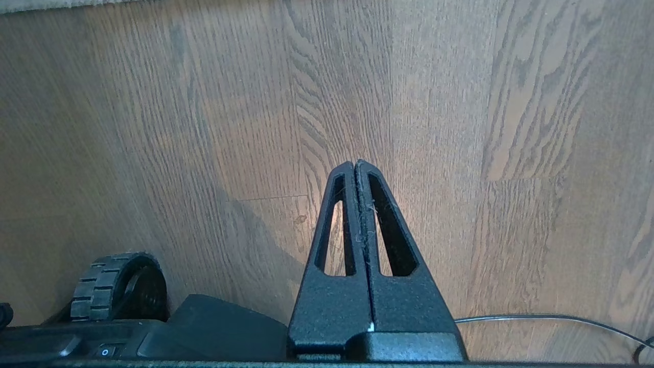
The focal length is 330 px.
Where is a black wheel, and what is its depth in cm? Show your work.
Position in the image: (119, 293)
Endpoints: (75, 287), (165, 285)
Span in pixels = √((165 − 75)² + (287 − 285)²) = 90 px
Physical span ≈ 12.3 cm
Depth = focal length × physical span ÷ span in pixels = 330 × 12.3 ÷ 90 = 45.1 cm
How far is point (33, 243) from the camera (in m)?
0.529
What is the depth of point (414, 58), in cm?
40.5
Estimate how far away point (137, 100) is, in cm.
43.5
